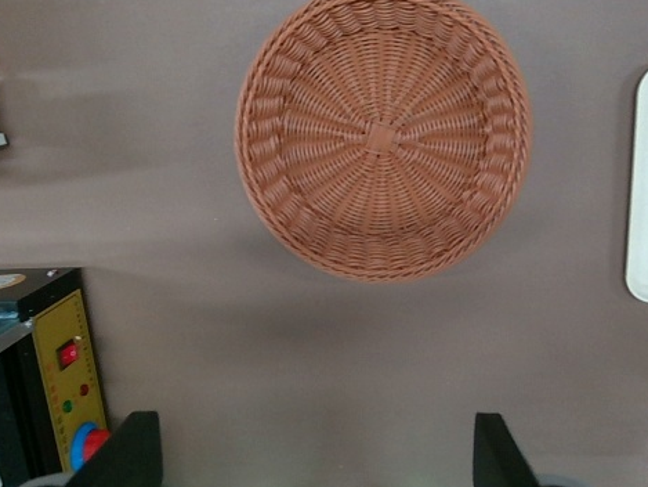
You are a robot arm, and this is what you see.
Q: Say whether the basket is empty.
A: Yes, the basket is empty.
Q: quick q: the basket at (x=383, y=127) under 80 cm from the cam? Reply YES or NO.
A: YES.
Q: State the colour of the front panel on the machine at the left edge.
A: The front panel is yellow.
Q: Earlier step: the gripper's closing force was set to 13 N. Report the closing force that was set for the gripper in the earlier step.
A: 13 N
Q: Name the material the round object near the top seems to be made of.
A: Woven wicker or rattan
